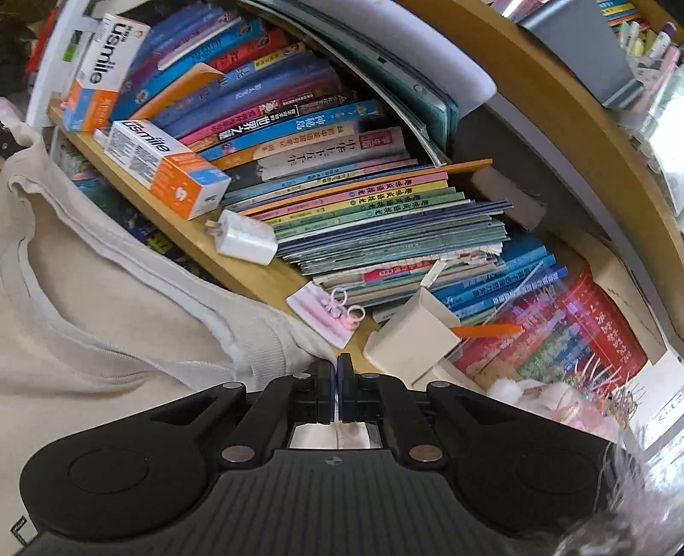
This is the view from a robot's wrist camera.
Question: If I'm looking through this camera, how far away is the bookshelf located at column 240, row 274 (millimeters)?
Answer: Roughly 264 mm from the viewpoint.

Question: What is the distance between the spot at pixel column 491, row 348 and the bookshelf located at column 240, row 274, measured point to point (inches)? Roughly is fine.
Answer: Looks like 10 in.

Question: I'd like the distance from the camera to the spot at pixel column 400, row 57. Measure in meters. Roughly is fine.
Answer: Estimated at 0.17 m.

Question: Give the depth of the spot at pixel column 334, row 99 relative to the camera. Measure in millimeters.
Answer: Roughly 240 mm.

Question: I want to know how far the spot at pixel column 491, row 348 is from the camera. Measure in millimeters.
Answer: Roughly 279 mm from the viewpoint.

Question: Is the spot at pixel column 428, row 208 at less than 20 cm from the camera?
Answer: no

